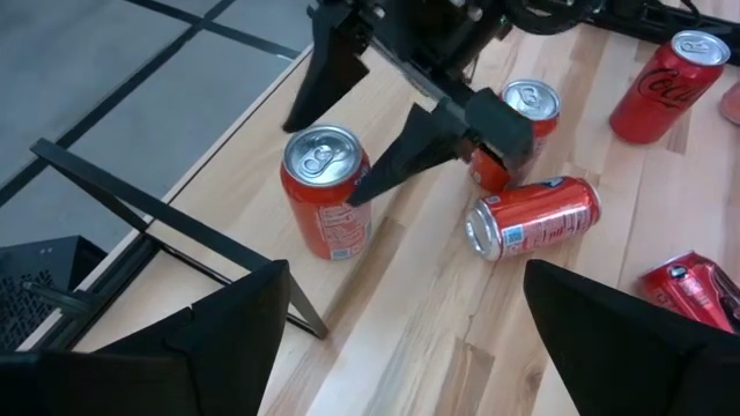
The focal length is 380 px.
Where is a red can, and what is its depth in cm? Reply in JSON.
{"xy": [682, 71], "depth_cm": 38.9}
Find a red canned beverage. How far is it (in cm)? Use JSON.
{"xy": [325, 166], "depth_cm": 26.8}
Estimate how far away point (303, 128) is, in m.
0.273
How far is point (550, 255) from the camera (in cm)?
39.7
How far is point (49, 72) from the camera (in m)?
1.702
